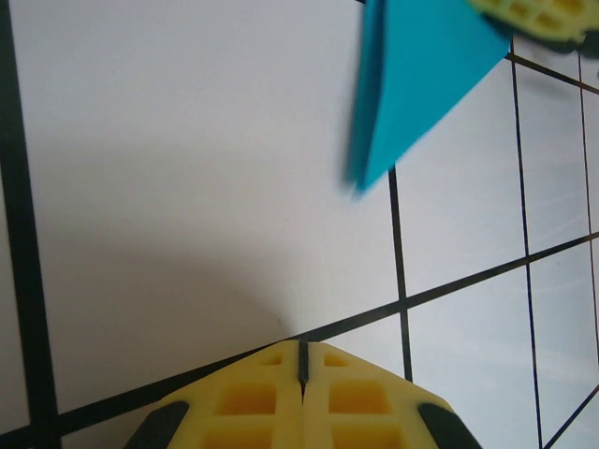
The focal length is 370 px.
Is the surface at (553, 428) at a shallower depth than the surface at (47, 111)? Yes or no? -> No.
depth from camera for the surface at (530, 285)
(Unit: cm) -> 18.6 centimeters.
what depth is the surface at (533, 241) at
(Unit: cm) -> 18.9 centimeters.
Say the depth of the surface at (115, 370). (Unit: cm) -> 7.2 centimeters.
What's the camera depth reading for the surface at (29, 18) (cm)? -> 6.5 centimeters.
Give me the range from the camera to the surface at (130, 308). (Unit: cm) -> 7.4 centimeters.
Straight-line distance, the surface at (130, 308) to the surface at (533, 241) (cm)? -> 19.4 centimeters.
